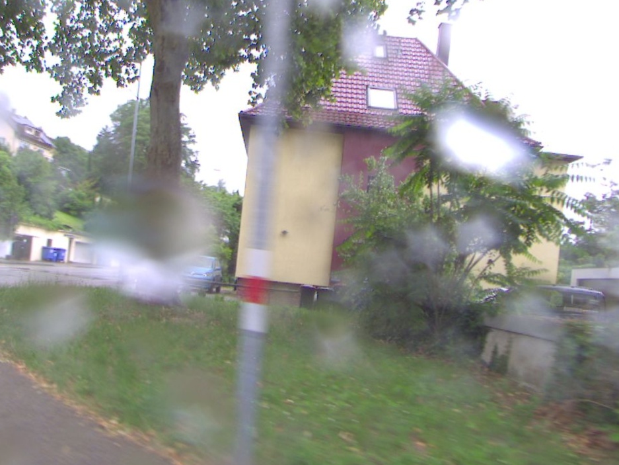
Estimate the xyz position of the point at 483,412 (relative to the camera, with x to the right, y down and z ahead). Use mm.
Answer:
(1810, 1806, 6876)

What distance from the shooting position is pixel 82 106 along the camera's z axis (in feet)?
53.7

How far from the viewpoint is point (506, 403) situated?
300 inches

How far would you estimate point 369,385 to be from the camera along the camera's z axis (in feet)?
24.8

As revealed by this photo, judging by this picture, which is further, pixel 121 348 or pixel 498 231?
pixel 498 231

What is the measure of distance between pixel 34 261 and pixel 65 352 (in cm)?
4929

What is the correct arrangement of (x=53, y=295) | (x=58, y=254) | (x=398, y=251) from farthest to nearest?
(x=58, y=254) → (x=398, y=251) → (x=53, y=295)

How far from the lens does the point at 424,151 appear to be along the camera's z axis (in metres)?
14.1

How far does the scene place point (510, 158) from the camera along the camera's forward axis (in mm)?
12587

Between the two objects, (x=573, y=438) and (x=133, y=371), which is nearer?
(x=573, y=438)

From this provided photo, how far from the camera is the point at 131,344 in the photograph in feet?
28.1

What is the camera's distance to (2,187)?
47.5m

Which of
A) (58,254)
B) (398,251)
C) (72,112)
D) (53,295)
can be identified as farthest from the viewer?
(58,254)

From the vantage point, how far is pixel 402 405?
6.54 m

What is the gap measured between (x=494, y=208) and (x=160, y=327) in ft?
19.5

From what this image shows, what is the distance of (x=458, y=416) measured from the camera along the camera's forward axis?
6379mm

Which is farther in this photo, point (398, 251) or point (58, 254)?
point (58, 254)

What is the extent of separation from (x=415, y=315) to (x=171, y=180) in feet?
16.7

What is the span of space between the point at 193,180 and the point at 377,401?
1480 inches

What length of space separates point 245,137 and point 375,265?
16.5 meters

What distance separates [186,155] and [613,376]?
7479 mm

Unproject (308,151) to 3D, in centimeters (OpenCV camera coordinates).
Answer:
(-9, -300, 2566)

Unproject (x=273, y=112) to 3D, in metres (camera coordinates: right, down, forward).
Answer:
(-0.14, -0.43, 2.47)
